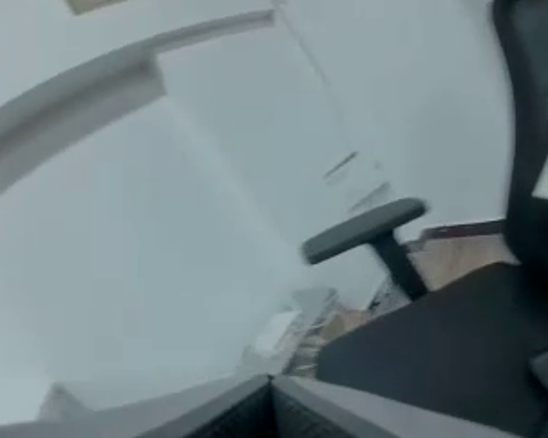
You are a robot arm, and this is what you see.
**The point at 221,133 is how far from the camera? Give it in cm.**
101.2 centimetres

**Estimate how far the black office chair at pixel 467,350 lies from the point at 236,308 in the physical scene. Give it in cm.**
79.7 centimetres

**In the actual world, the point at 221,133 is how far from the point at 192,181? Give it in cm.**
22.0 centimetres

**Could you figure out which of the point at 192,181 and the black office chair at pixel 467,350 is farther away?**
the point at 192,181

